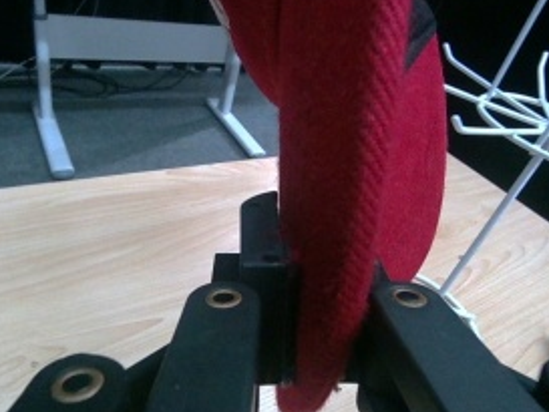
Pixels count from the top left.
Point (x=105, y=115) sits 1.76 m from the camera.
In the depth comparison of point (x=69, y=169) and point (x=181, y=230), the closer one is point (x=181, y=230).
The picture puts point (x=71, y=71) at a depth of 1.97 m.
The distance from the camera to point (x=202, y=308) comes out to 0.07 m.
